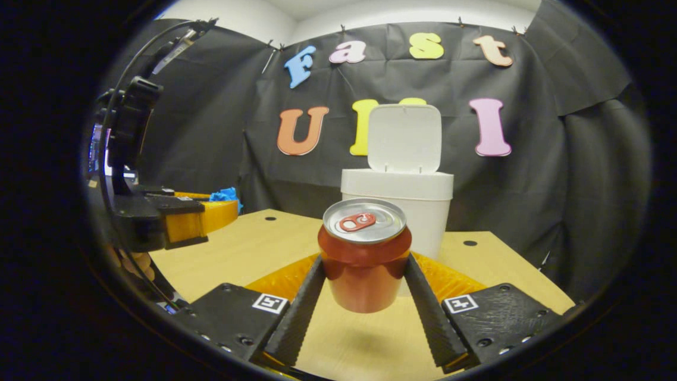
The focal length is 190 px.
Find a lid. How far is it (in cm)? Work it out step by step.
Location: (403, 124)
Edge pixels: (368, 138), (441, 139)
Size in the image = √((441 − 368)² + (139 − 138)²) = 73 px
Physical size ≈ 18.9 cm
Depth = focal length × physical size / size in the image = 190 × 18.9 / 73 = 49.2 cm
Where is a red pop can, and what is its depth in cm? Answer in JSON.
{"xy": [363, 234], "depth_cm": 10.3}
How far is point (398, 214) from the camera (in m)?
0.122
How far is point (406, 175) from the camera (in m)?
0.294
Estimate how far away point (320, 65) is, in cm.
97.6
